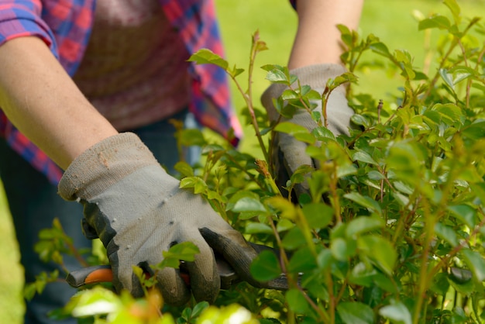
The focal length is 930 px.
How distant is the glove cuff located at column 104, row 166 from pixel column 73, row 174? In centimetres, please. 3.2 cm
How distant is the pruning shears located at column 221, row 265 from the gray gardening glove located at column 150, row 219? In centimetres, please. 7.7 cm
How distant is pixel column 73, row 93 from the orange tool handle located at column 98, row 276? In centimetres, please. 20.1 cm
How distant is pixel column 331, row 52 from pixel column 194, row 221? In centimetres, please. 28.2 cm
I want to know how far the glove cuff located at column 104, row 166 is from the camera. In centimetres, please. 87.8 cm
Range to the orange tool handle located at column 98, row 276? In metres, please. 0.842 m
